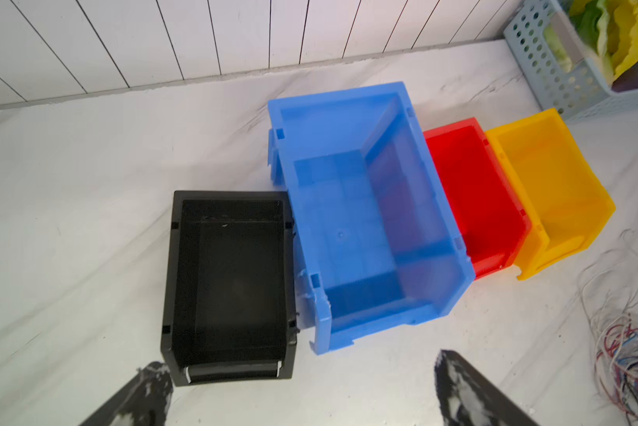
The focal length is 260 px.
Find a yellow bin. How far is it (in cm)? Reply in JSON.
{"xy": [549, 180], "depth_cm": 35.7}
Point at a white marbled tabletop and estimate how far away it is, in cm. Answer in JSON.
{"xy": [60, 229], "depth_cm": 31.5}
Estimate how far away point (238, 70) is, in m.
0.38
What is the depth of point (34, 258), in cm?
30.5
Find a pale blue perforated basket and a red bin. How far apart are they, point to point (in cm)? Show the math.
Pale blue perforated basket: at (549, 66), depth ~ 40.9 cm
Red bin: at (476, 187), depth ~ 33.4 cm
Offset in the image plane ~ 24.9 cm
Depth offset = 40.9 - 33.4 = 7.5 cm
Straight-line distance = sqrt(offset in the image plane**2 + depth offset**2) = sqrt(24.9**2 + 7.5**2) = 26.0 cm
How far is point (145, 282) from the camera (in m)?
0.31
